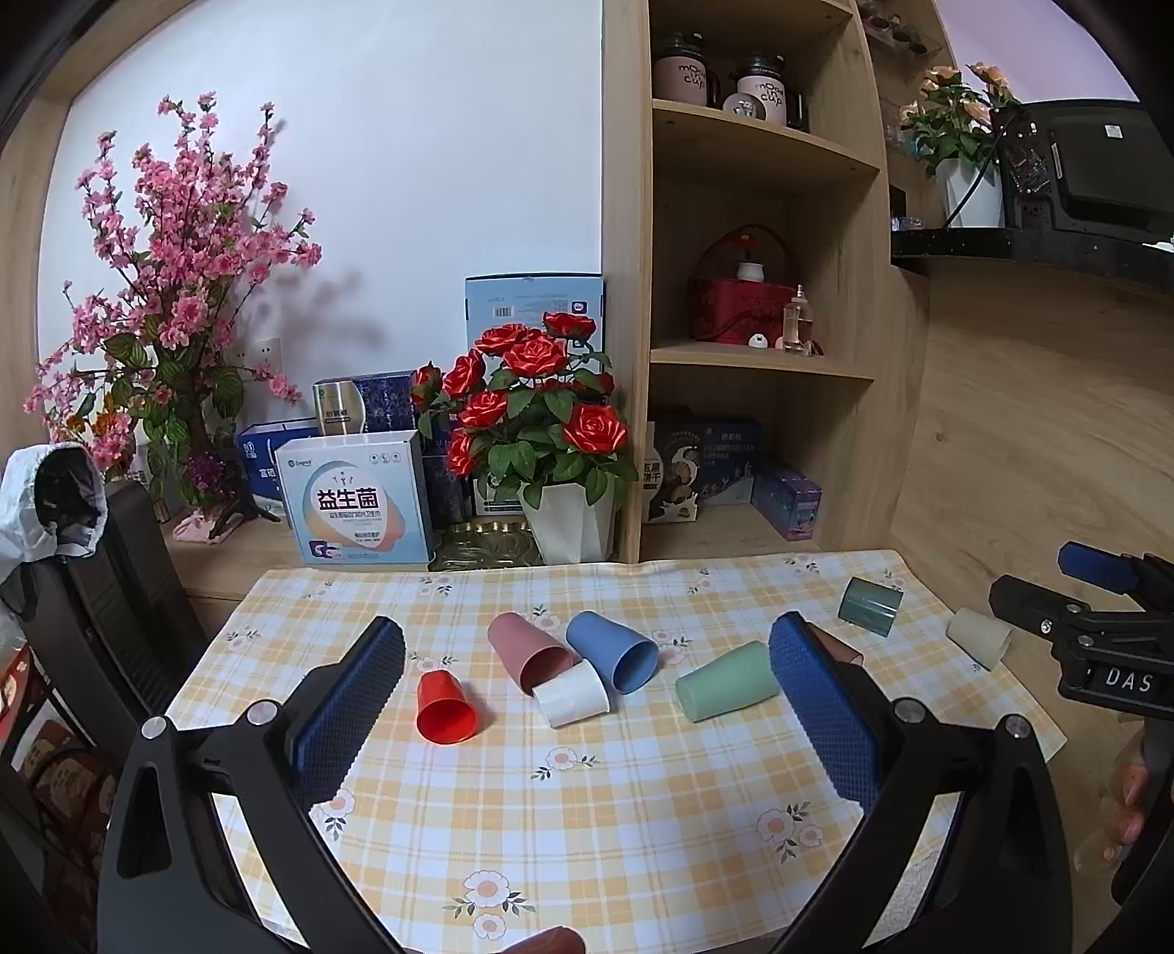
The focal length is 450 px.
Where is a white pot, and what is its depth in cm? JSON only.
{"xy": [572, 531], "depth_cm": 70.8}
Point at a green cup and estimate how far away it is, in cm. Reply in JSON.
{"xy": [739, 680], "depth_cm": 43.6}
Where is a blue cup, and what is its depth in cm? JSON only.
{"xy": [625, 671], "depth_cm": 51.2}
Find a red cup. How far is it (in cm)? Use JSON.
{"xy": [446, 717], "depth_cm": 43.6}
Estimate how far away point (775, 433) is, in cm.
102.1
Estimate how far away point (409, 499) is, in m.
0.75
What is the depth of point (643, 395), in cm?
62.1
